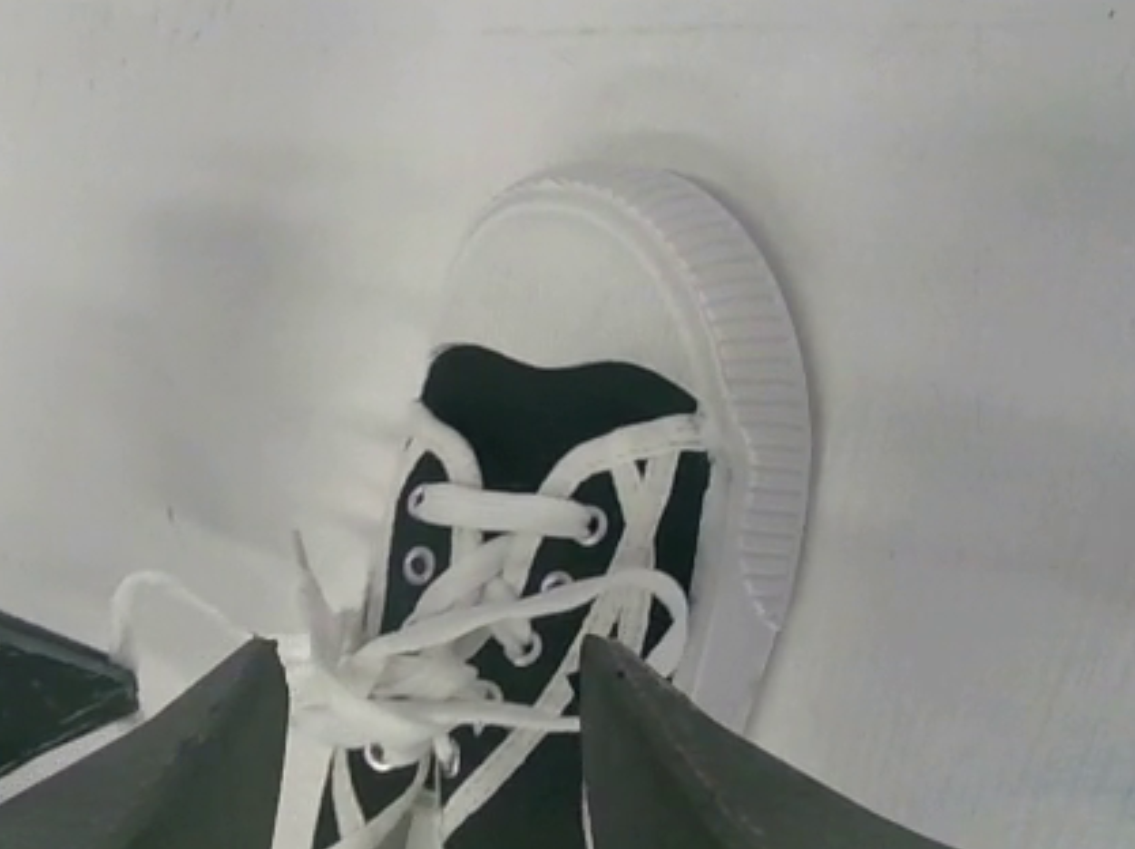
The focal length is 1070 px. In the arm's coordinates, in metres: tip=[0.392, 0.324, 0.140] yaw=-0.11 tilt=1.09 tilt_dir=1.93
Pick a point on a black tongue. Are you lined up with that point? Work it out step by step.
Black tongue: pixel (521, 414)
Where the gripper would land, going straight down: (752, 630)
Gap right in the image ≈ -0.047 m
Gap up in the image ≈ 0.049 m
Image right, in the arm's axes = (cos(yaw), sin(yaw)) = (cos(-0.11), sin(-0.11)) = (0.994, -0.110)
Image up, in the arm's axes = (-sin(yaw), cos(yaw)) = (0.110, 0.994)
Move = gap right × image right + gap up × image up = -0.047 × (0.994, -0.110) + 0.049 × (0.110, 0.994) = (-0.041, 0.054) m
Goal = tip + move = (0.392, 0.324) + (-0.041, 0.054) = (0.351, 0.378) m
Distance to move = √((-0.041)² + 0.054²) = 0.068 m
Lined up (within 0.02 m)? 0.068 ≥ 0.02, so no
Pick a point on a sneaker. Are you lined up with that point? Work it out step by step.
Sneaker: pixel (611, 444)
Where the gripper would land, going straight down: (752, 630)
Gap right in the image ≈ -0.022 m
Gap up in the image ≈ 0.040 m
Image right, in the arm's axes = (cos(yaw), sin(yaw)) = (cos(-0.11), sin(-0.11)) = (0.994, -0.110)
Image up, in the arm's axes = (-sin(yaw), cos(yaw)) = (0.110, 0.994)
Move = gap right × image right + gap up × image up = -0.022 × (0.994, -0.110) + 0.040 × (0.110, 0.994) = (-0.017, 0.042) m
Goal = tip + move = (0.392, 0.324) + (-0.017, 0.042) = (0.375, 0.366) m
Distance to move = √((-0.017)² + 0.042²) = 0.045 m
Lined up (within 0.02 m)? 0.045 ≥ 0.02, so no
